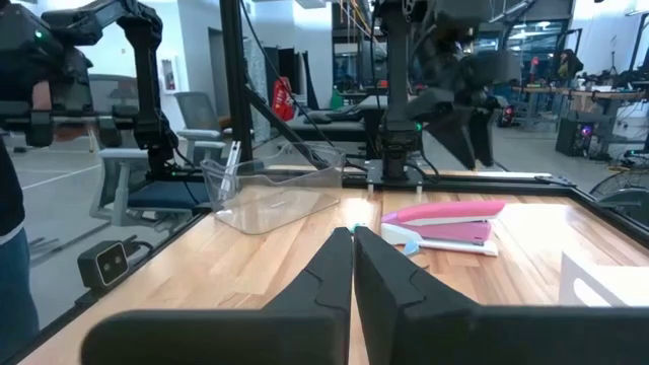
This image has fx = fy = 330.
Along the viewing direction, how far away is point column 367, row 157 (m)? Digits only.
1.26
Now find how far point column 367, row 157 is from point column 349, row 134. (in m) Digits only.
0.12
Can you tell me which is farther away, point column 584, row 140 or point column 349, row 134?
point column 584, row 140
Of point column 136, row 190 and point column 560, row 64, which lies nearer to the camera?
point column 136, row 190
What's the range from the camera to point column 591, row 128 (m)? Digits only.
4.13
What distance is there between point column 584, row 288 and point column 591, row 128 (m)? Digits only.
5.06
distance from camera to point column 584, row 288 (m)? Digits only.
0.30
